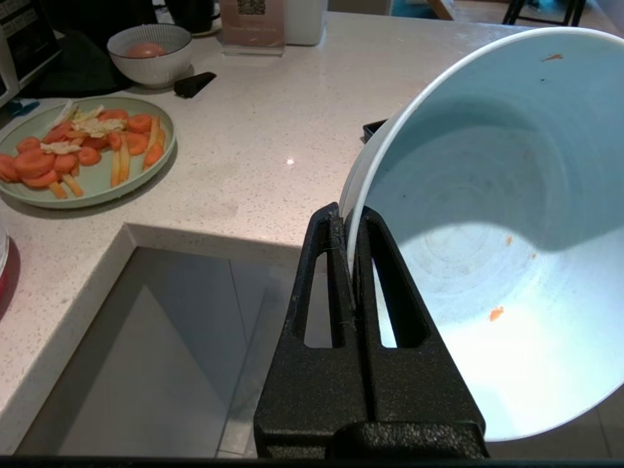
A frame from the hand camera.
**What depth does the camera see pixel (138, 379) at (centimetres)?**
52.4 centimetres

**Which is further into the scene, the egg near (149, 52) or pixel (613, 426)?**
pixel (613, 426)

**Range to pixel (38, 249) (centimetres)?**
39.0 centimetres

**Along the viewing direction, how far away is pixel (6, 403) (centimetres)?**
29.5 centimetres

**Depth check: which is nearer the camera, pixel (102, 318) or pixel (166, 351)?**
pixel (102, 318)

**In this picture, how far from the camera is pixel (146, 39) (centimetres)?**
59.5 centimetres

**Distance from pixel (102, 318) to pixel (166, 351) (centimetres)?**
19.2 centimetres

